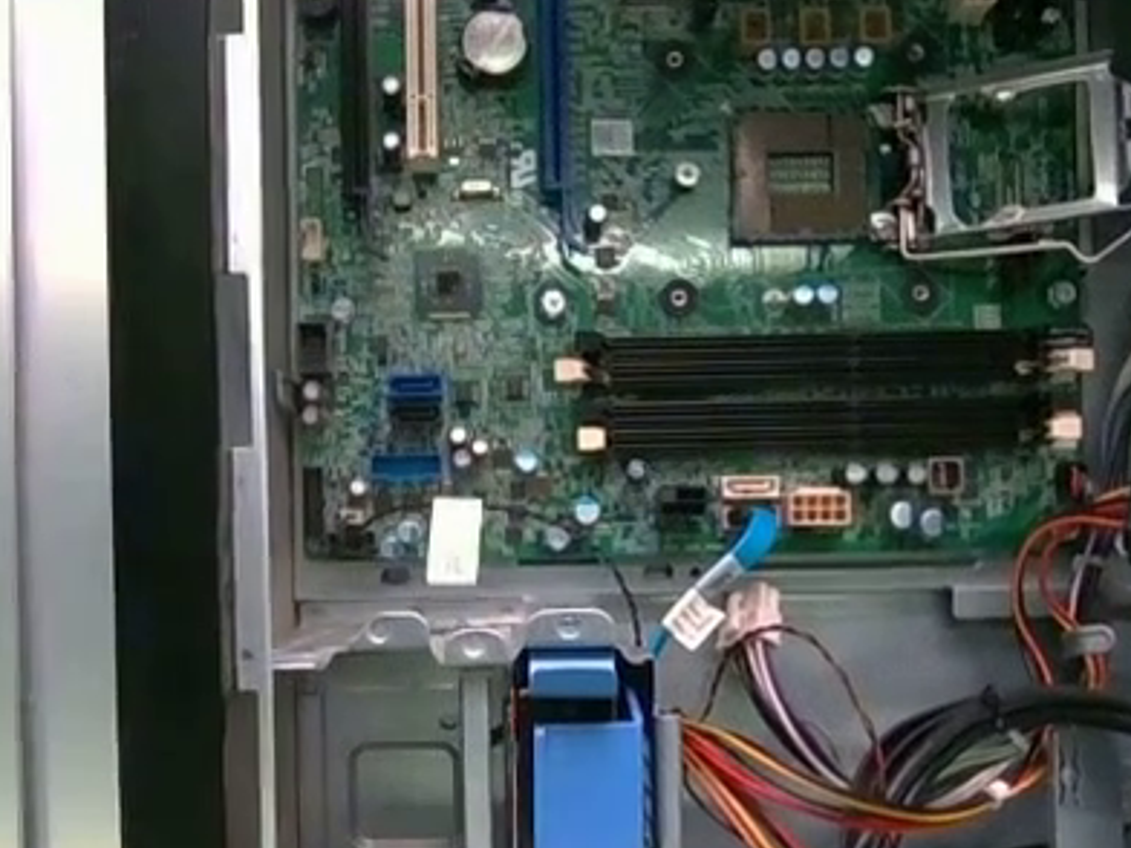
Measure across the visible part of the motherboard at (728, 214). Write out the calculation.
Physical size ~ 22.5 cm
Edge pixels: (298, 214), (1045, 214)
Size in pixels = 1045 - 298 = 747 px
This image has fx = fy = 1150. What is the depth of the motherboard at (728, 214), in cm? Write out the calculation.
Depth = focal length * physical size / size in pixels = 1150 * 22.5 / 747 = 34.6 cm
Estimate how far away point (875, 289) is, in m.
0.354
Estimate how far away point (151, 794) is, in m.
0.204
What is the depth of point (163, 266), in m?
0.203
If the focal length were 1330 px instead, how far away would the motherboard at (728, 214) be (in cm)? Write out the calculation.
Depth = focal length * physical size / size in pixels = 1330 * 22.5 / 747 = 40.1 cm
